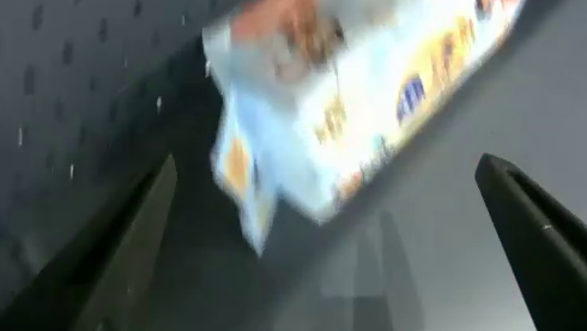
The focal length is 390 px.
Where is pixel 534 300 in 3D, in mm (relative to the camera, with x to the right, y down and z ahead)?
(59, 33, 95)

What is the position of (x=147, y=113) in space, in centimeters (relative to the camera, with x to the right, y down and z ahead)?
(-11.1, -3.9, 30.1)

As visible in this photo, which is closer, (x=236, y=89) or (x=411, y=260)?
(x=236, y=89)

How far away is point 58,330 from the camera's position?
6.5 cm

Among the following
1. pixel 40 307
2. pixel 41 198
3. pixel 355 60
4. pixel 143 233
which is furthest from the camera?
pixel 41 198

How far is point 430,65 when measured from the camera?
219 mm

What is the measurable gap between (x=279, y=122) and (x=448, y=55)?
0.118 metres

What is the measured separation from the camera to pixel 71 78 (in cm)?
25.0

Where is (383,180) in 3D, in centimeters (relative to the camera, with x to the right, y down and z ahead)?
(6.0, 1.0, 26.2)

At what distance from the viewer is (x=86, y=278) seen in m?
0.080

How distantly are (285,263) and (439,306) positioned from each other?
9.2cm

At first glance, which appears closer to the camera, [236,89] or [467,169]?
[236,89]

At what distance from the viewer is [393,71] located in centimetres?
19.7

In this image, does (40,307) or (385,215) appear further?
(385,215)

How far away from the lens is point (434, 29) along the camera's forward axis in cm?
20.1

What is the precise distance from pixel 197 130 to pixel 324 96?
168 mm

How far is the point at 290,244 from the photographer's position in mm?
250

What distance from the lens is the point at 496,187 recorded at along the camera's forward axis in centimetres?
11.5

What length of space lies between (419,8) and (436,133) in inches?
4.22

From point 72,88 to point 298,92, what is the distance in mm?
167

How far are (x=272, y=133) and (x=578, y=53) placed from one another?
0.250 m

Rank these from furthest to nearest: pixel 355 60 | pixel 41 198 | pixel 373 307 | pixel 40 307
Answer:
pixel 41 198, pixel 373 307, pixel 355 60, pixel 40 307

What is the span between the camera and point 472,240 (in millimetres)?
227
